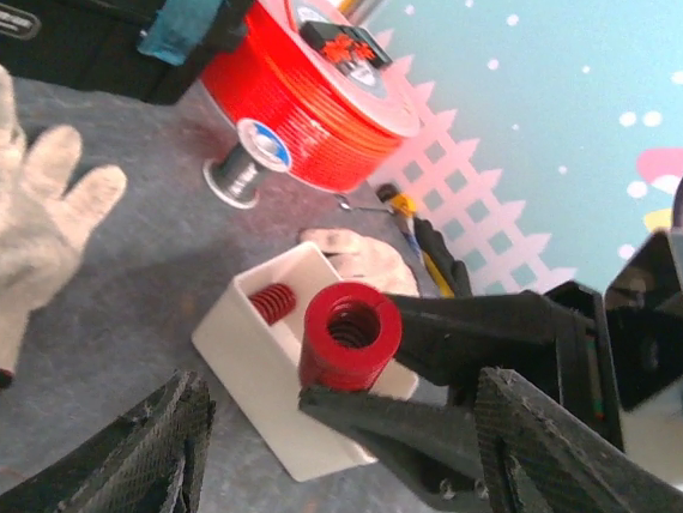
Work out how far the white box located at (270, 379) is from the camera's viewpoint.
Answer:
The distance between the lens and the white box located at (270, 379) is 308 millimetres.
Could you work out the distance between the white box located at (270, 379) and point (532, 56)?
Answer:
Between the white box located at (270, 379) and point (532, 56), the distance is 612 millimetres.
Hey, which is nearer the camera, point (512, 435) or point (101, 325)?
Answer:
When point (512, 435) and point (101, 325) are compared by distance to the camera, the closer is point (512, 435).
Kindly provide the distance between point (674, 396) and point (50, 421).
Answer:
Measured point to point, point (674, 396) and point (50, 421) are 279 millimetres apart.
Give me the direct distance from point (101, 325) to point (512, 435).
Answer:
The Euclidean distance from point (101, 325) to point (512, 435) measures 282 millimetres.
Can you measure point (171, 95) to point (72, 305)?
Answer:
distance from point (171, 95) to point (72, 305) is roughly 262 millimetres
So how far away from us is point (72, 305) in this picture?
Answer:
In this image, the depth of point (72, 305) is roughly 294 millimetres.
